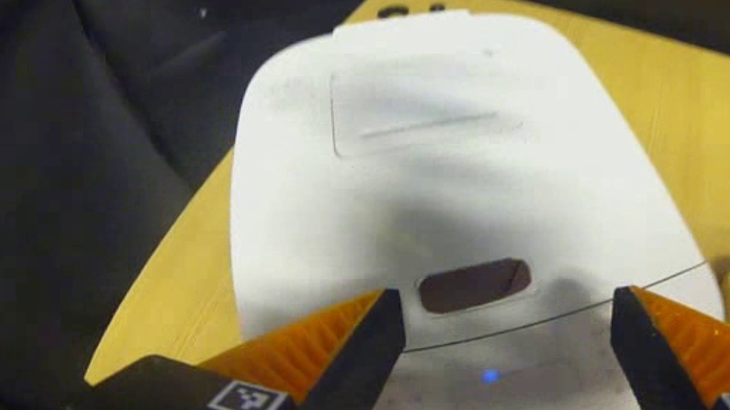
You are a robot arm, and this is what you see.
Question: Check whether the spot at <674, 321> lies at a greater depth than the spot at <281, 295>.
[A] Yes
[B] No
Answer: B

Question: How far into the scene is the spot at <189, 250>, counting from the camera?
[A] 0.810 metres
[B] 0.449 metres
[C] 1.461 metres
[D] 0.249 metres
Answer: B

Question: Is the spot at <705, 137> at a shallower depth than the spot at <560, 314>?
[A] Yes
[B] No
Answer: B

Question: Along the viewing direction, how far away is the spot at <605, 281>?
[A] 0.117 metres
[B] 0.187 metres
Answer: B

